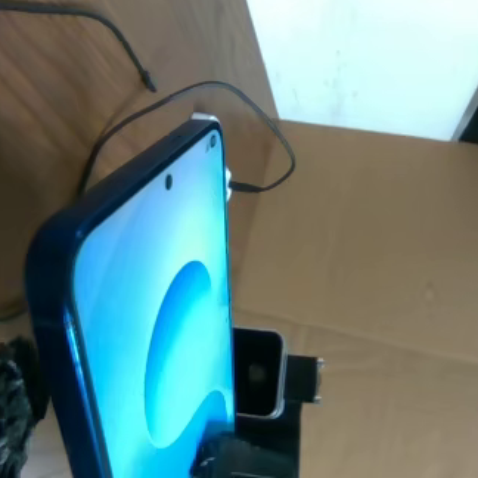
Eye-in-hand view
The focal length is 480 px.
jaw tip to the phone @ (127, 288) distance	3.3 centimeters
